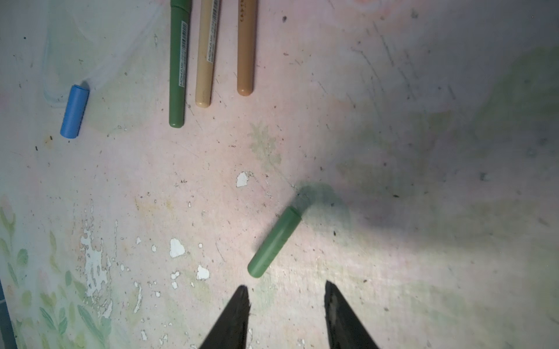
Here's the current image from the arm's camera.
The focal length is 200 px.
Operator: Answer with one object name: which is closer to the gripper's fingertips, the green pen at (x=177, y=60) or the blue cap at (x=78, y=96)? Format: JSON
Robot: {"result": "green pen"}
Operator: Which direction, right or left, gets the blue cap at (x=78, y=96) over to the tan pen at (x=210, y=12)? Format: JSON
Robot: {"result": "right"}
Operator: From what you can see on screen, is the tan pen at (x=210, y=12) up or down from the blue cap at (x=78, y=96)? Format: JSON
Robot: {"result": "up"}
Operator: If the tan pen at (x=210, y=12) stays put, does the blue cap at (x=78, y=96) need a nudge closer to the camera or farther from the camera to meet it? Format: JSON
Robot: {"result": "closer"}
